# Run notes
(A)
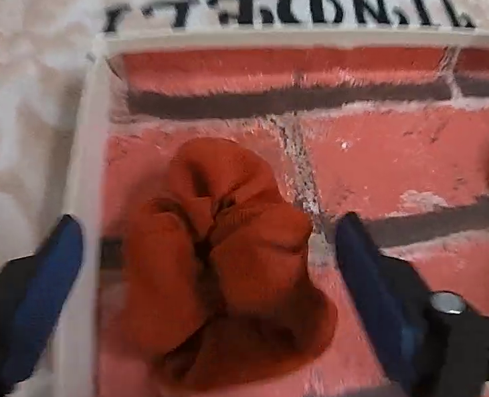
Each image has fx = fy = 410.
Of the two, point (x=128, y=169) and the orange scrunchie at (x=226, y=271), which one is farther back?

point (x=128, y=169)

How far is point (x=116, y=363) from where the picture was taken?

approx. 15.3cm

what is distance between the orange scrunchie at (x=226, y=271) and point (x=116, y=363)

approx. 7.0cm

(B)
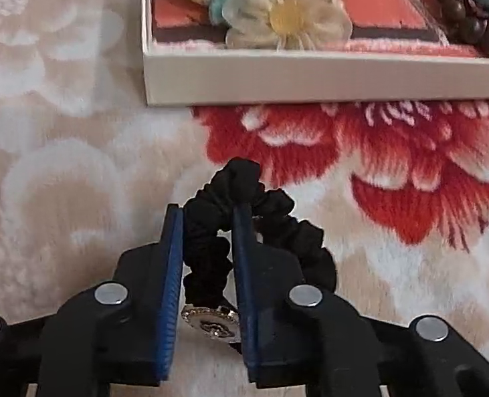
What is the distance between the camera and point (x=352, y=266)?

approx. 17.1cm

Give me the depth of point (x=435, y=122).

approx. 22.1cm

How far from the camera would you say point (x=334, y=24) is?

approx. 20.9cm

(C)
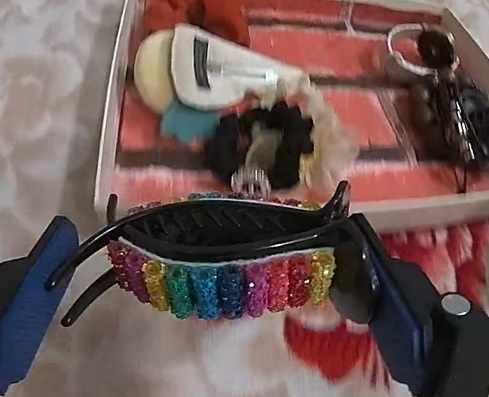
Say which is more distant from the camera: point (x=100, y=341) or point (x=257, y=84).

point (x=257, y=84)

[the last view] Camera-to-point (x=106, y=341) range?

approx. 18.8cm

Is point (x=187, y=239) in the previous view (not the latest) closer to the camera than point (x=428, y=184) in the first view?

yes

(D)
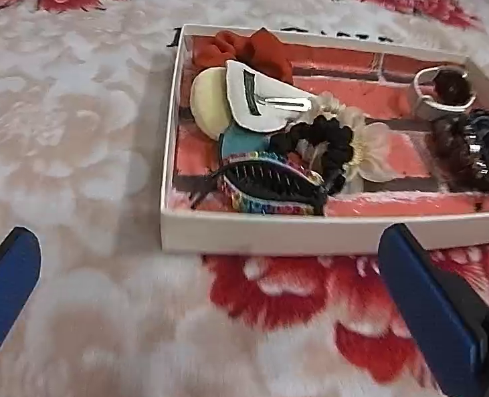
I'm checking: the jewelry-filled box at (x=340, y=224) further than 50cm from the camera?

no

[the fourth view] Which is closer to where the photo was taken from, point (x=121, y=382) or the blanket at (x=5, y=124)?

point (x=121, y=382)

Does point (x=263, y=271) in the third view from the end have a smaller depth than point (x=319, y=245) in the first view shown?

yes

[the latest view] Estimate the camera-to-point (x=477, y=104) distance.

approx. 39.4cm

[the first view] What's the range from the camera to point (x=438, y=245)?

approx. 18.4cm

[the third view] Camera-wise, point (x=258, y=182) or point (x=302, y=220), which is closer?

point (x=302, y=220)

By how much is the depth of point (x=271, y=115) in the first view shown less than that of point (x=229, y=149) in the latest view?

5.6cm

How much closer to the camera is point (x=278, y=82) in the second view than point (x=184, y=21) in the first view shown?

5.2cm

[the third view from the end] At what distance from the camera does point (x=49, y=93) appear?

approx. 19.2cm

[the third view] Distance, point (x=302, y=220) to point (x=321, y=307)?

approx. 12.2cm

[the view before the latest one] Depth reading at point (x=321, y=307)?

approx. 21.5cm

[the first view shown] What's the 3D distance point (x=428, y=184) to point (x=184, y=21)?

approx. 17.7cm

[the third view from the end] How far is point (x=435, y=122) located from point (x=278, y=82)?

approx. 10.1cm

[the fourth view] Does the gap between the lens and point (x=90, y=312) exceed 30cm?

no

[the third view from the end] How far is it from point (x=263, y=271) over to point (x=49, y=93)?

approx. 16.1cm

